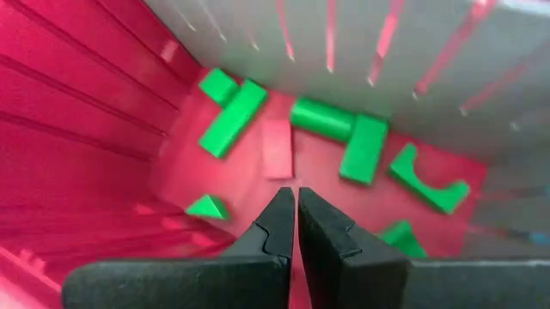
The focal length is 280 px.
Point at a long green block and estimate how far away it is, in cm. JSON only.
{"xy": [365, 144], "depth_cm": 26.7}
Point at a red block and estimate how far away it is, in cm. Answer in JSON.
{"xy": [276, 128], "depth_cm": 30.5}
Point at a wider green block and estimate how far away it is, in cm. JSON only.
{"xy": [218, 85], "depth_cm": 31.3}
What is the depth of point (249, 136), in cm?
32.3
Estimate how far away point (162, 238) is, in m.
0.229
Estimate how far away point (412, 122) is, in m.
0.250
